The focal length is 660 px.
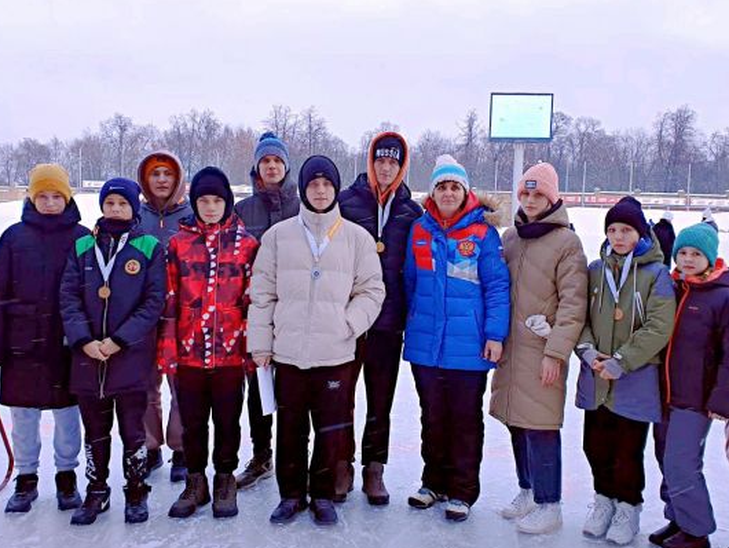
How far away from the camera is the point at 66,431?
3491 millimetres

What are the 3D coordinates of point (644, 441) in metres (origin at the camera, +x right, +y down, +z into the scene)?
(1.36, 0.81, 3.12)

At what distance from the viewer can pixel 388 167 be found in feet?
11.6

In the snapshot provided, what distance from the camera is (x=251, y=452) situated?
4193mm

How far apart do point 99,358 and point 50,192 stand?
0.87m

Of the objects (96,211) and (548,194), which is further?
(96,211)

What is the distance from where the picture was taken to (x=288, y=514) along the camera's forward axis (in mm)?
3325

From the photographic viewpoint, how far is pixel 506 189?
57.0 metres

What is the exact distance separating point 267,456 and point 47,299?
1480 millimetres

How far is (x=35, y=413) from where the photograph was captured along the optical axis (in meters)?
3.47

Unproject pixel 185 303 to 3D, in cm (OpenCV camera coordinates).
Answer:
(-90, 15, 336)

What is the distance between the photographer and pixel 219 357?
10.9ft

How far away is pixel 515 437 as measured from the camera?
3400 millimetres

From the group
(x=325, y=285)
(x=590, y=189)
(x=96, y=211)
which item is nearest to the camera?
(x=325, y=285)

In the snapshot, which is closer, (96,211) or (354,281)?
(354,281)

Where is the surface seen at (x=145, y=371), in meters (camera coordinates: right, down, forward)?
(-1.09, 0.48, 3.35)

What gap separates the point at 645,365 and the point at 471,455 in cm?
99

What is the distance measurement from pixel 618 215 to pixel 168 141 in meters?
66.0

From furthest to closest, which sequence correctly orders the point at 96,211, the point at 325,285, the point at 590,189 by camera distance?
the point at 590,189 → the point at 96,211 → the point at 325,285

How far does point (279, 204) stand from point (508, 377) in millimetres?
1618

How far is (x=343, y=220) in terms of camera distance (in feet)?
10.9

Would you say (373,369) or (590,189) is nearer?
(373,369)

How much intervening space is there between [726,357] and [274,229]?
2.22m
